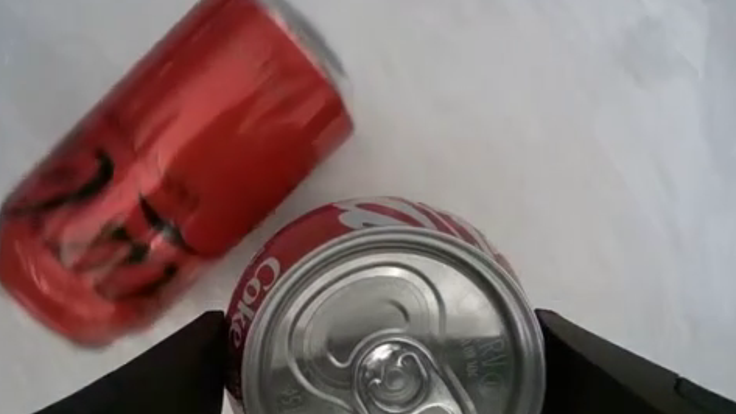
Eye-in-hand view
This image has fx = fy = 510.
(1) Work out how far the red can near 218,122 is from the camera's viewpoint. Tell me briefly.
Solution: The camera is 139 mm from the red can near 218,122.
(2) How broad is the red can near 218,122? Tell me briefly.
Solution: 57 mm
